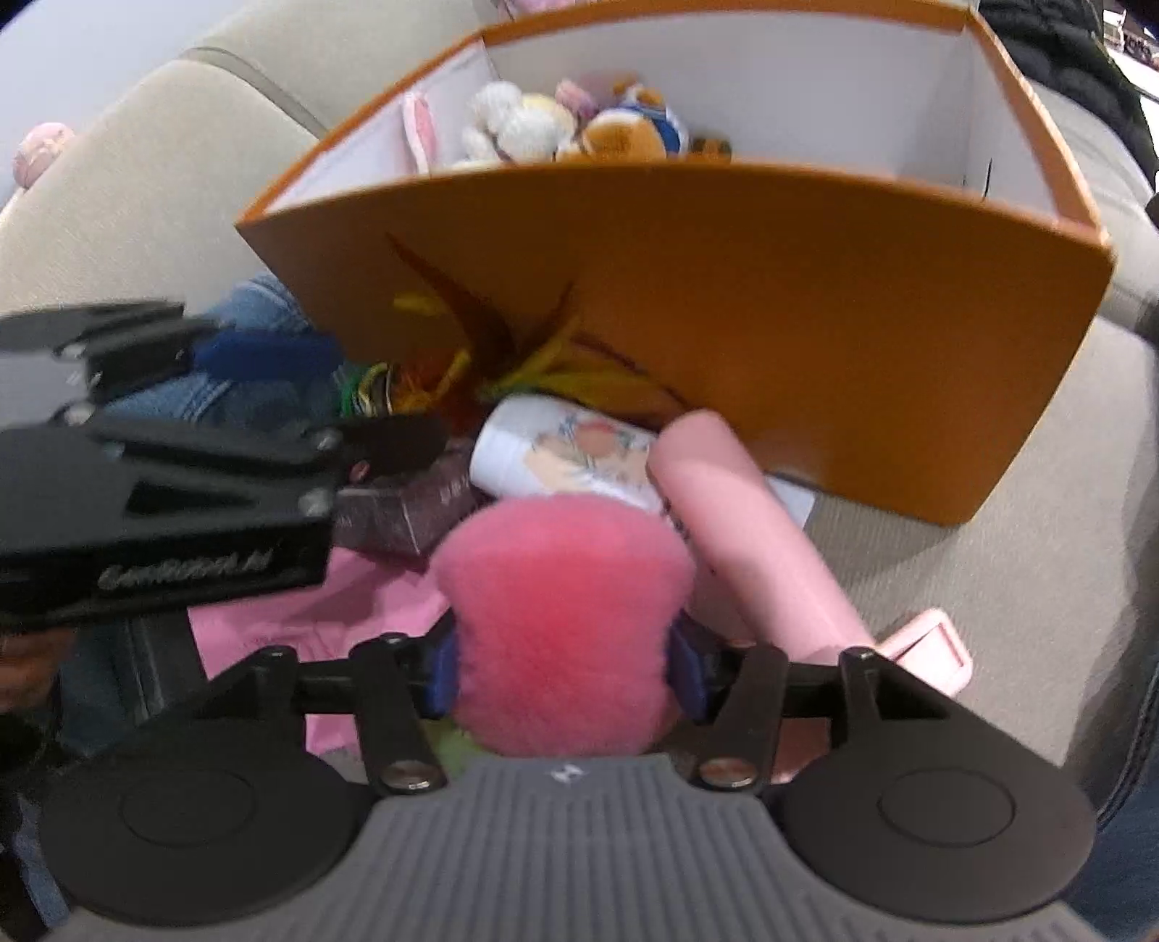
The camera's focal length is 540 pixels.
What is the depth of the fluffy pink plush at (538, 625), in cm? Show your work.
Actual size ≈ 4.6 cm
Edge pixels: (458, 625), (669, 625)
Size in the image = 669 - 458 = 211 px
Depth = focal length × actual size / size in the image = 540 × 4.6 / 211 = 11.8 cm
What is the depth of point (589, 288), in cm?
14.0
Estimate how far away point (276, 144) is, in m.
0.318
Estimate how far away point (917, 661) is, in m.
0.130
